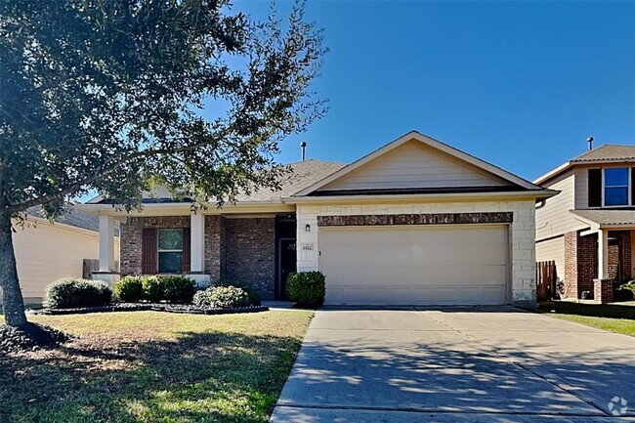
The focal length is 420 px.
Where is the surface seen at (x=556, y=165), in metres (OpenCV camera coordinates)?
(10.53, -2.02, 18.44)

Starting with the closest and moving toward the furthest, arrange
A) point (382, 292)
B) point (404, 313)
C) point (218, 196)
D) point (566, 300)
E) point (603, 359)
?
point (603, 359), point (218, 196), point (404, 313), point (382, 292), point (566, 300)

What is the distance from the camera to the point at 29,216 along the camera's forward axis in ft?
48.0

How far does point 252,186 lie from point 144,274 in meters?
6.61

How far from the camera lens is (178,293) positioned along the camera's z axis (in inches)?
480

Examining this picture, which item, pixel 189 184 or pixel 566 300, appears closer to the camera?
pixel 189 184

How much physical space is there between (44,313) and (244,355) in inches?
282

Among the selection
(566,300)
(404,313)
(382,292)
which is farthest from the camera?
(566,300)

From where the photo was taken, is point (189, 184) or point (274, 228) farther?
point (274, 228)

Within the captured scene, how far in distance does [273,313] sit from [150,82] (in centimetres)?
615

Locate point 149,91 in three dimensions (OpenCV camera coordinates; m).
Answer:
(-2.46, -1.76, 6.14)

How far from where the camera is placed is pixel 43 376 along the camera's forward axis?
4617mm

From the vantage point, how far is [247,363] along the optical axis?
5145 mm

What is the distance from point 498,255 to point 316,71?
8129mm

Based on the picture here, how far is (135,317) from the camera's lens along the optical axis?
9.59m

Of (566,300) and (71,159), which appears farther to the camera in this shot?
(566,300)

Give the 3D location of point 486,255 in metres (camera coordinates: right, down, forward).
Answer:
(5.01, 1.31, 12.42)

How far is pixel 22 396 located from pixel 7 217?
3.65 m

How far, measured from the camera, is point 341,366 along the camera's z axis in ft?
17.3

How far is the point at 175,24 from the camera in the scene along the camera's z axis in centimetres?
512

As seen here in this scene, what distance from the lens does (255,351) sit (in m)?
5.87

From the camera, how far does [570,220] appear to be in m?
16.8

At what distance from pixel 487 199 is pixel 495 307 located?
308cm
